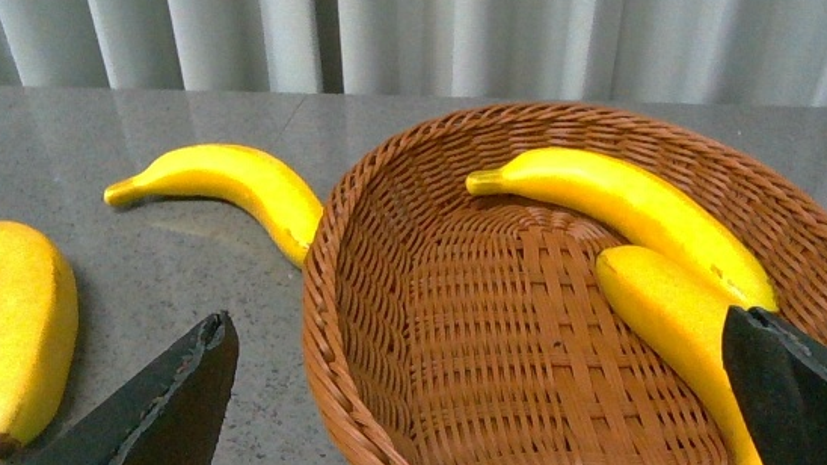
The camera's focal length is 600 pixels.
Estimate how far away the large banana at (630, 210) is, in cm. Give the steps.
Physical size ≈ 15.7 cm
Endpoints: (511, 161), (759, 264)
Apparent size = sqrt((759 - 511)^2 + (264 - 161)^2) = 269 px
Depth = focal length * physical size / apparent size = 600 * 15.7 / 269 = 35.0 cm
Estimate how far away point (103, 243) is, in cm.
39.8
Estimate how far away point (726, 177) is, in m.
0.361
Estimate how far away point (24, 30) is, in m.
0.628
